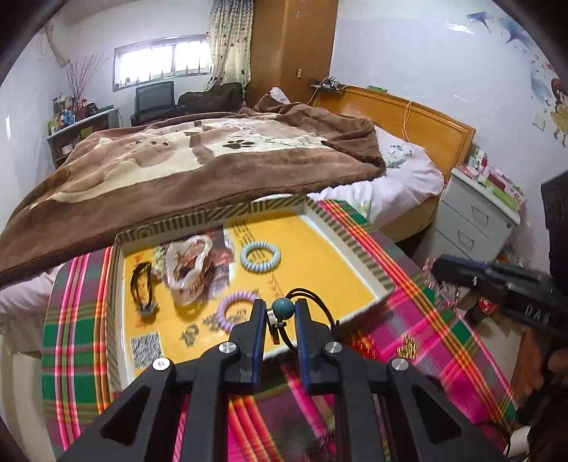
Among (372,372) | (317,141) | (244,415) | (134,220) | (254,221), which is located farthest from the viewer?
(317,141)

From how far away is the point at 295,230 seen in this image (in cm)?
35.4

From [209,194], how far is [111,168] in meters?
0.404

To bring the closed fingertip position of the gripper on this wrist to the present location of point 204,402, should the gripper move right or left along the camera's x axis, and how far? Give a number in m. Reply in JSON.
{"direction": "left", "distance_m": 0.023}

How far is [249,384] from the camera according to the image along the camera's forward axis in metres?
0.066

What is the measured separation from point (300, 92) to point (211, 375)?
215.4cm

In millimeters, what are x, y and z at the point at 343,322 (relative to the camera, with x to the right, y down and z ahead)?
(62, 74, 205)

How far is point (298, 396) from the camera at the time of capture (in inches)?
6.83

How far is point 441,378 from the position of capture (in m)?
0.178

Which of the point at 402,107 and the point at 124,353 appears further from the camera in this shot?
the point at 402,107

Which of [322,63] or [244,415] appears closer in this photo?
[244,415]

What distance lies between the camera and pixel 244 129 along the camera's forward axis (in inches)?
42.47

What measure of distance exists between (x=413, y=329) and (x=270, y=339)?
0.186 metres

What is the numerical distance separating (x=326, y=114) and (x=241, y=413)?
5.085ft

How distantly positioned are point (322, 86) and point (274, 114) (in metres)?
0.642

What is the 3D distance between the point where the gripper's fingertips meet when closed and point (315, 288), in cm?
14.7

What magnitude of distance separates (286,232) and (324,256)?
0.239 ft

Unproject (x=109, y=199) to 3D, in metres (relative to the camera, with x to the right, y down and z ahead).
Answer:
(-0.465, -0.133, 0.443)

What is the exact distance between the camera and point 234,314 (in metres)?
0.229

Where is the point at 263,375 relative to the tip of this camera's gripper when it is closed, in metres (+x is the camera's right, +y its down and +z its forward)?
(-0.018, 0.088, 0.056)

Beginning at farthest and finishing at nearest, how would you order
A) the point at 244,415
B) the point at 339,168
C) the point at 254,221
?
1. the point at 339,168
2. the point at 254,221
3. the point at 244,415

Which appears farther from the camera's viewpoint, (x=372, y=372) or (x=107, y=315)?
(x=107, y=315)

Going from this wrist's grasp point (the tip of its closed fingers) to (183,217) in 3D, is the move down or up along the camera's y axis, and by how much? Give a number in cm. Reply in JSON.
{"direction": "up", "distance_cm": 8.2}

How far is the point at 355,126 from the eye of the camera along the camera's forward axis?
1080 mm

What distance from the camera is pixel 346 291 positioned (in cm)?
27.1

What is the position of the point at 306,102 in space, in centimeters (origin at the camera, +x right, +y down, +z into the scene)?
(22.3, -137.2, 169.9)

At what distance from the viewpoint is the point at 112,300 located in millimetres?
193
